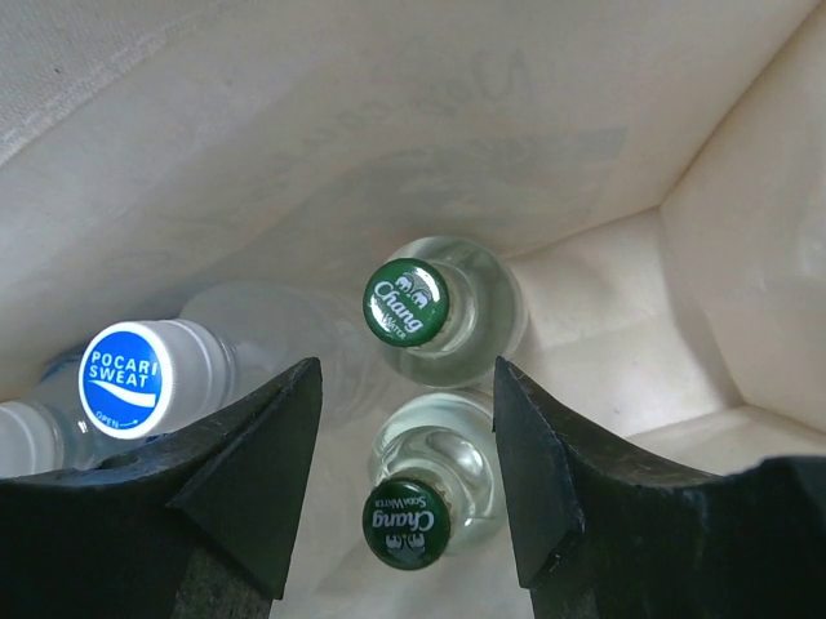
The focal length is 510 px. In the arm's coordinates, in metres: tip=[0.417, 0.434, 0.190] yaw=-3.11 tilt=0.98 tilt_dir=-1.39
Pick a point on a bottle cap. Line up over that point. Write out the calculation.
Bottle cap: pixel (152, 377)
Going straight down, the gripper lands at: (431, 366)
Offset right in the picture ≈ -0.053 m
Offset up in the picture ≈ -0.001 m
Picture right, in the arm's axes = (cos(yaw), sin(yaw)) = (cos(-3.11), sin(-3.11)) = (-1.000, -0.032)
Picture up, in the arm's axes = (-sin(yaw), cos(yaw)) = (0.032, -1.000)
Move = offset right · picture right + offset up · picture up = -0.053 · (-1.000, -0.032) + (-0.001) · (0.032, -1.000) = (0.053, 0.003) m
Goal = tip + move = (0.417, 0.434) + (0.053, 0.003) = (0.470, 0.437) m
Length of the move = √(0.053² + 0.003²) = 0.053 m
Lined up to begin with (within 0.02 m)? 0.053 ≥ 0.02, so no
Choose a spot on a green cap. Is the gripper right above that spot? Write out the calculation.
Green cap: pixel (405, 521)
Going straight down, the gripper lands at: (431, 366)
Offset right in the picture ≈ 0.000 m
Offset up in the picture ≈ -0.044 m
Picture right, in the arm's axes = (cos(yaw), sin(yaw)) = (cos(-3.11), sin(-3.11)) = (-1.000, -0.032)
Picture up, in the arm's axes = (-sin(yaw), cos(yaw)) = (0.032, -1.000)
Move = offset right · picture right + offset up · picture up = 0.000 · (-1.000, -0.032) + (-0.044) · (0.032, -1.000) = (-0.001, 0.044) m
Goal = tip + move = (0.417, 0.434) + (-0.001, 0.044) = (0.416, 0.478) m
Length of the move = √((-0.001)² + 0.044²) = 0.044 m
Lined up (within 0.02 m)? 0.044 ≥ 0.02, so no
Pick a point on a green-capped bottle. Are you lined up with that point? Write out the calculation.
Green-capped bottle: pixel (434, 503)
Going straight down, the gripper lands at: (431, 366)
Offset right in the picture ≈ 0.008 m
Offset up in the picture ≈ -0.038 m
Picture right, in the arm's axes = (cos(yaw), sin(yaw)) = (cos(-3.11), sin(-3.11)) = (-1.000, -0.032)
Picture up, in the arm's axes = (-sin(yaw), cos(yaw)) = (0.032, -1.000)
Move = offset right · picture right + offset up · picture up = 0.008 · (-1.000, -0.032) + (-0.038) · (0.032, -1.000) = (-0.009, 0.038) m
Goal = tip + move = (0.417, 0.434) + (-0.009, 0.038) = (0.408, 0.472) m
Length of the move = √((-0.009)² + 0.038²) = 0.039 m
Lined up (within 0.02 m)? 0.039 ≥ 0.02, so no
